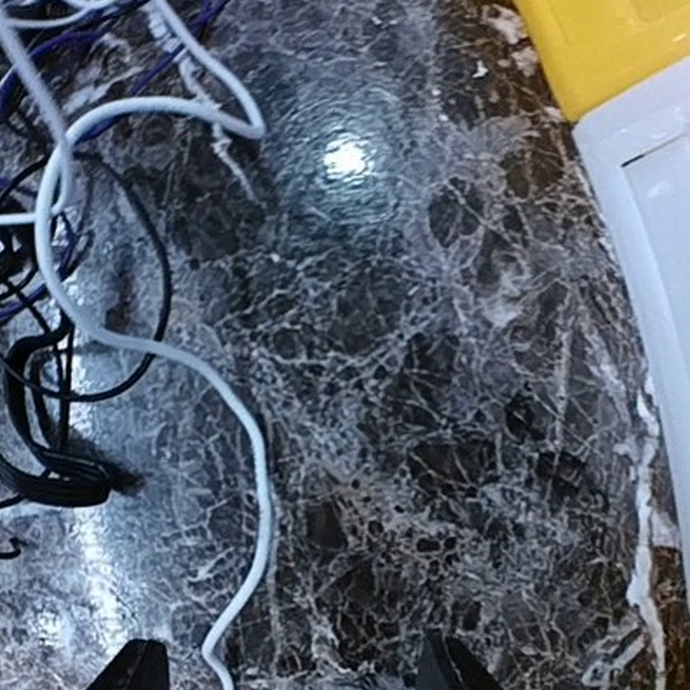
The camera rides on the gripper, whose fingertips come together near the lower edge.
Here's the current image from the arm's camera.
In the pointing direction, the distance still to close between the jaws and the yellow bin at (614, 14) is 71 millimeters.
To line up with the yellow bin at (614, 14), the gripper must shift right.
